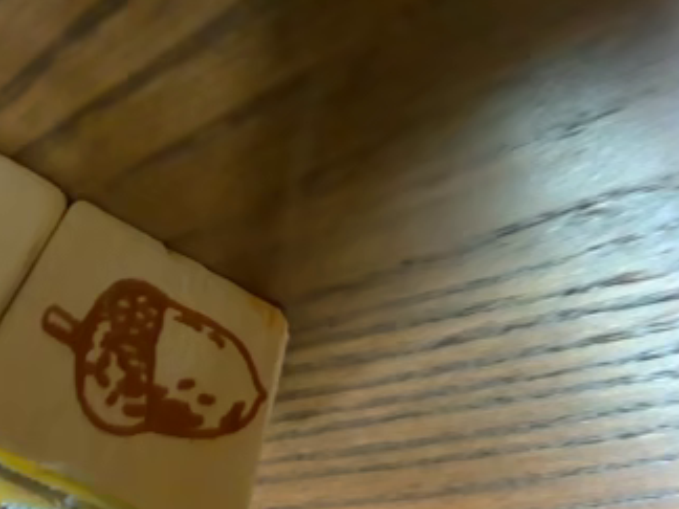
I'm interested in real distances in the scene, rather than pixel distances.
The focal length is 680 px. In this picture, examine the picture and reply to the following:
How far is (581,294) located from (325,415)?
0.041m

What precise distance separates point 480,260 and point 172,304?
35 mm

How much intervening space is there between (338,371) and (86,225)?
38 mm

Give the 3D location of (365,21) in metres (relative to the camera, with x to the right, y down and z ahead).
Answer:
(0.002, -0.019, 0.059)

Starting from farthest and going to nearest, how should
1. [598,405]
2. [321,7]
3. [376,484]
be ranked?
[376,484]
[598,405]
[321,7]

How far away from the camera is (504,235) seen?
0.072 metres

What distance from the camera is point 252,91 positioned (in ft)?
0.213

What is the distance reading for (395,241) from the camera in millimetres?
75

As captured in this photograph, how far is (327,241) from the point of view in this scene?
3.01 inches

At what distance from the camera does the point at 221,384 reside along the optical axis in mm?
77

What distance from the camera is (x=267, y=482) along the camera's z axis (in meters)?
0.117

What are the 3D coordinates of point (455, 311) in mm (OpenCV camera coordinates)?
(13, 7, 81)

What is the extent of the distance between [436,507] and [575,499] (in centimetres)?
2.2

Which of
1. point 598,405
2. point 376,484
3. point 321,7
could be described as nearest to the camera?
point 321,7

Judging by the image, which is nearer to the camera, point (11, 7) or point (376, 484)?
point (11, 7)

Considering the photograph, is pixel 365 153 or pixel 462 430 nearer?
pixel 365 153

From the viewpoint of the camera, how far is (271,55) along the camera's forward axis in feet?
0.204

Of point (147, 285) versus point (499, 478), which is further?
point (499, 478)

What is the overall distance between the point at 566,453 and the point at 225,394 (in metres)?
0.050

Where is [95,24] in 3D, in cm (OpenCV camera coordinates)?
(-2.3, -2.1, 6.2)

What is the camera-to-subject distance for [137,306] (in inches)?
2.99

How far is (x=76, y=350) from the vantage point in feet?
0.231
